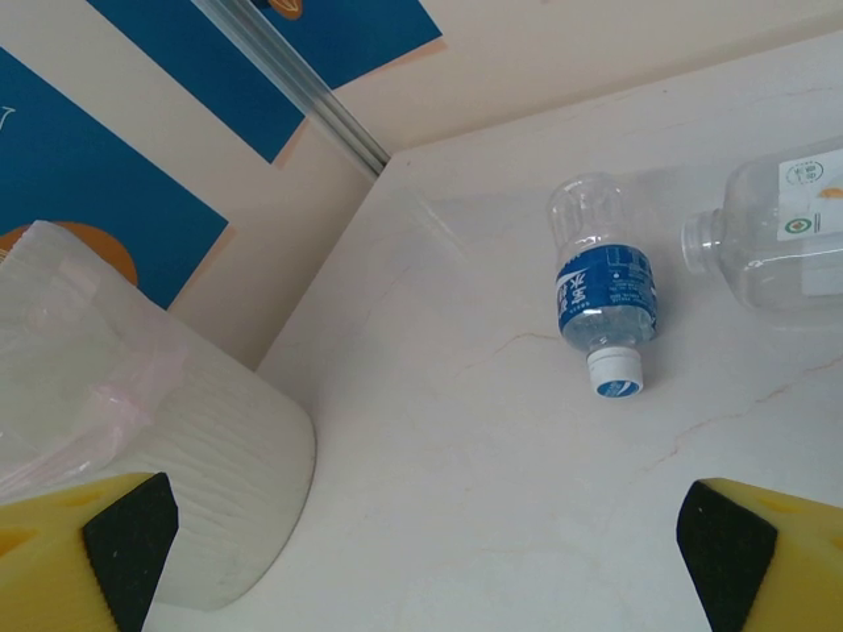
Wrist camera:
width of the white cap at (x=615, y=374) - 1.2 inches
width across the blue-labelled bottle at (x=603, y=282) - 2.3 inches
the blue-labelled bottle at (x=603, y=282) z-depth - 12.6 inches
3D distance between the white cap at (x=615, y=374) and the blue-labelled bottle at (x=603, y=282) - 2.3 inches
